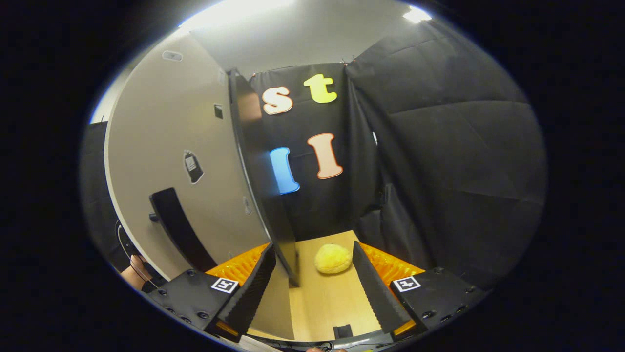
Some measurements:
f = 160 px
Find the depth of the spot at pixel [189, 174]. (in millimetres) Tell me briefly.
143 mm, roughly.

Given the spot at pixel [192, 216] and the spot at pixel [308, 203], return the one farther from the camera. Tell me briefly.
The more distant is the spot at pixel [308, 203].

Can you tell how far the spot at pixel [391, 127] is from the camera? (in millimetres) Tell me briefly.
629 mm.

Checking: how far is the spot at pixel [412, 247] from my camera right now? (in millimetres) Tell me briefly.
Close to 640 mm.

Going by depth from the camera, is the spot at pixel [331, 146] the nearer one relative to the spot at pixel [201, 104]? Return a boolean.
False

